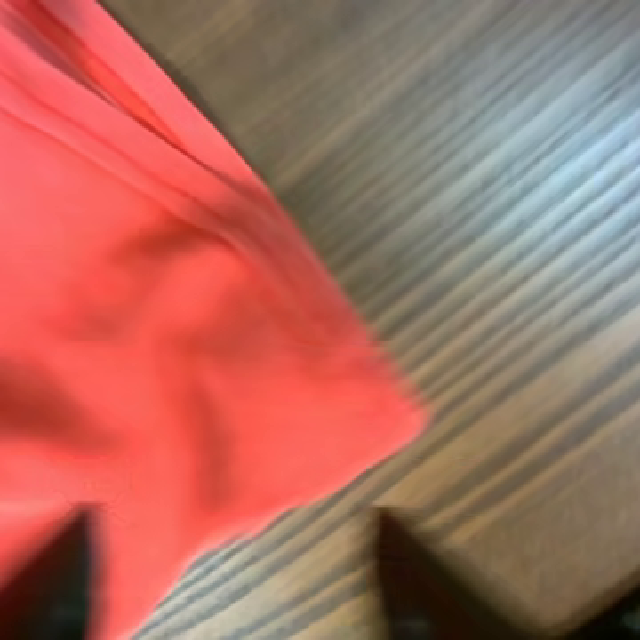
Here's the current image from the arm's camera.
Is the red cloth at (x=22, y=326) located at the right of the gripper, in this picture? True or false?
false
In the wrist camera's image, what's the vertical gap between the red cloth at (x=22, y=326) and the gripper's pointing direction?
up by 0.6 centimetres
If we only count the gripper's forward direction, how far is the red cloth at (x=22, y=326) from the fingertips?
approx. 6.6 centimetres
